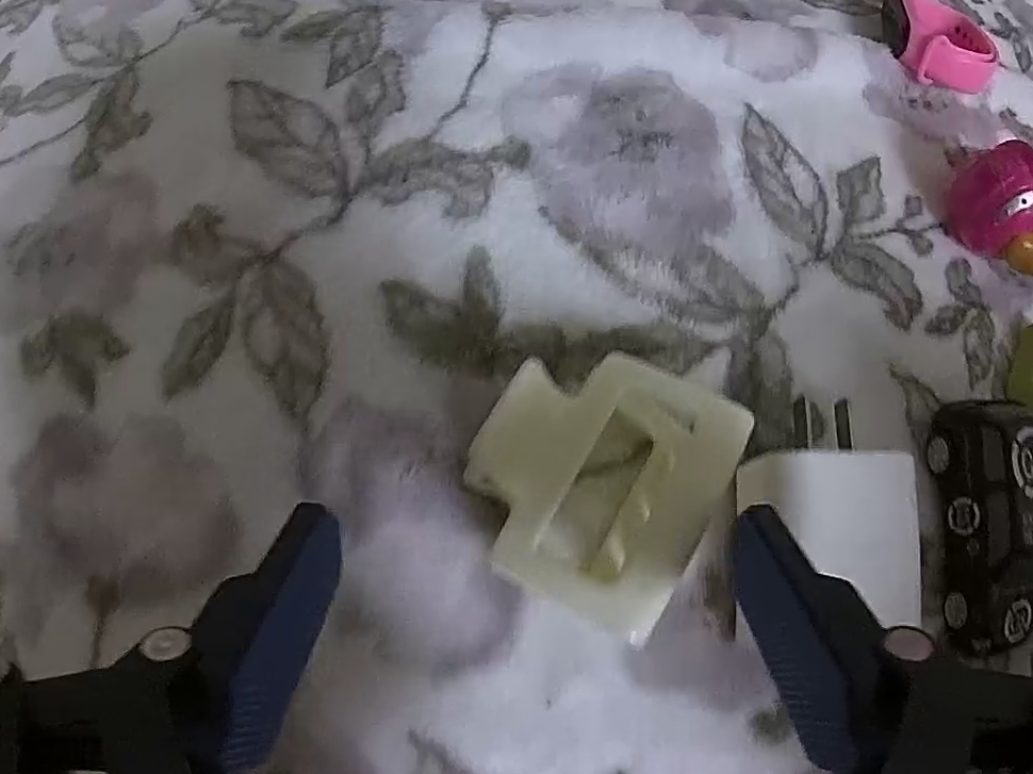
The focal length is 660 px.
After mirroring the image left-to-right, is the black toy car on the left or right side? Answer in JSON. -> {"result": "left"}
To slide the white charger block located at (849, 508) away from the cream plastic clip, which way should I push it, right or left, from the camera's view? Answer in JSON. -> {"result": "right"}
A horizontal scan of the image sees the white charger block located at (849, 508) before the cream plastic clip. At which edge, right or left, does the scan finish? Answer in JSON. -> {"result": "left"}
Would the part of the floral fleece cloth located at (351, 66) survive a crop that discards the left half of the image? Answer in JSON. -> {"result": "no"}
To remove the black toy car from the shot by discarding one half, left or right, which half goes? Answer in JSON. -> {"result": "right"}
